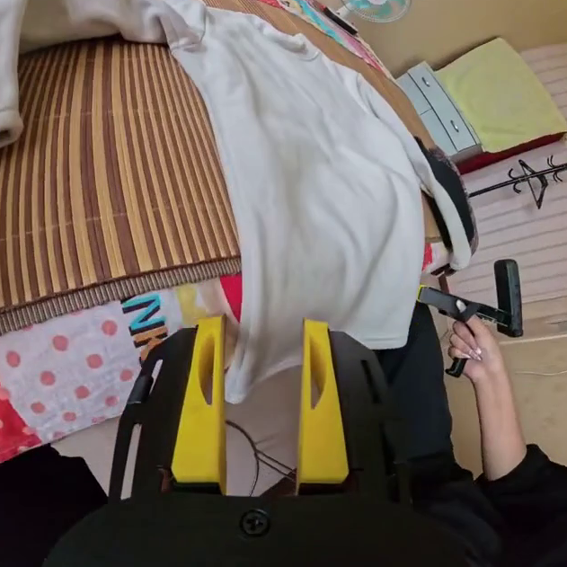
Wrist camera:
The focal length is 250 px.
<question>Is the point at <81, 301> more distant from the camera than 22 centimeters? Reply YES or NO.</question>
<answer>NO</answer>
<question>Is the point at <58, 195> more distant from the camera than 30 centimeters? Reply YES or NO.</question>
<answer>NO</answer>
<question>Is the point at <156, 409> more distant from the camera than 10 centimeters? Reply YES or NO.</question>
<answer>NO</answer>
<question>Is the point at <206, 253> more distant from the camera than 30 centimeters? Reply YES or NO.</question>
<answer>NO</answer>
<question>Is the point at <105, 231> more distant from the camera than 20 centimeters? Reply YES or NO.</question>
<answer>NO</answer>
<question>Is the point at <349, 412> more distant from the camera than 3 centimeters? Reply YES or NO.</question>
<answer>YES</answer>
